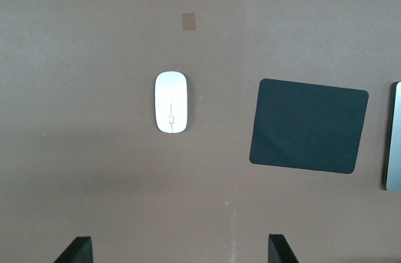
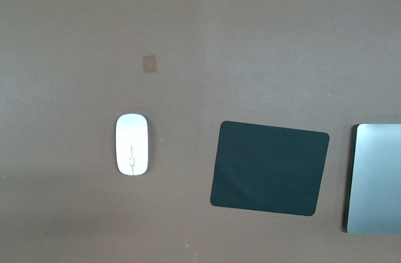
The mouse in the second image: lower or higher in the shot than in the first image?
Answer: Lower
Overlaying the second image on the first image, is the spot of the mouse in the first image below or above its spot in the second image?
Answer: Above
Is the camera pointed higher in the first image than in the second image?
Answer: No
